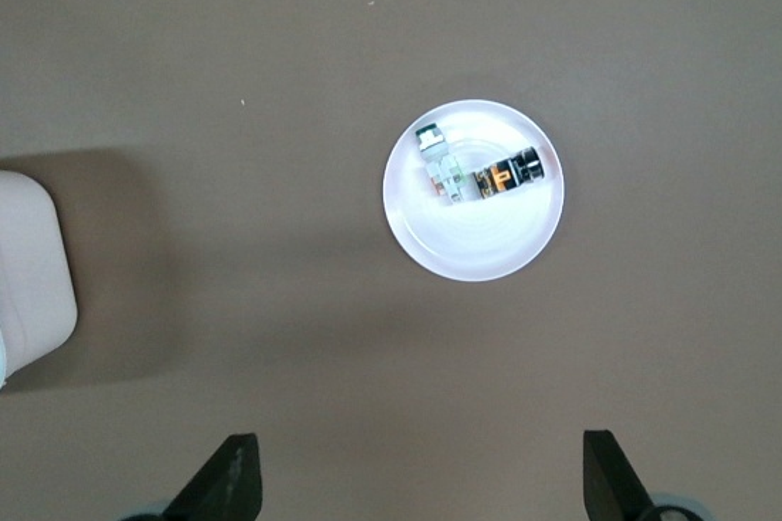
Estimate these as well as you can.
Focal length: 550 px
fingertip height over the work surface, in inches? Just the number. 16.7
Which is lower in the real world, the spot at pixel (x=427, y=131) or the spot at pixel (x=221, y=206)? spot at pixel (x=221, y=206)
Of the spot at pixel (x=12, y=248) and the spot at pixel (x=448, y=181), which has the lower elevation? spot at pixel (x=448, y=181)
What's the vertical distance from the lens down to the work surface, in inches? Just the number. 22.7
